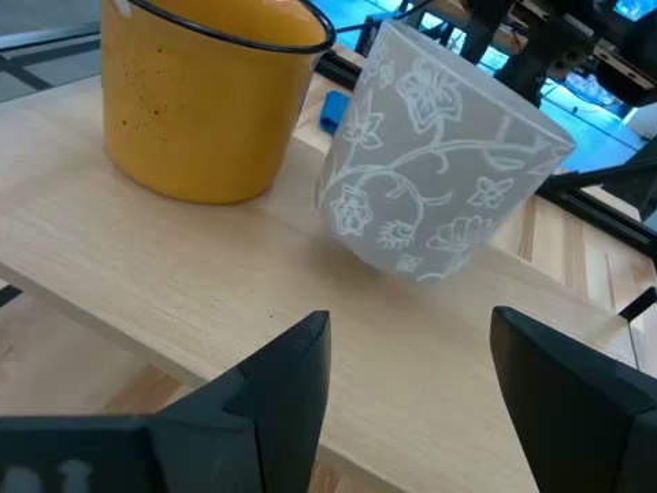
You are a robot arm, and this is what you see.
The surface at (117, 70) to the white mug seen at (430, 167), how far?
About 150 millimeters

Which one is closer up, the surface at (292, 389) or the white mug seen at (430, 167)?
The surface at (292, 389)

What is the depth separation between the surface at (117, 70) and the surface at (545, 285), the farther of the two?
About 102 millimeters

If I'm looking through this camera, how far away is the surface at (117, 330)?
About 188 millimeters

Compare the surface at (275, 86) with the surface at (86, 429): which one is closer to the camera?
The surface at (86, 429)

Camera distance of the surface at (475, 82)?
About 230 millimeters

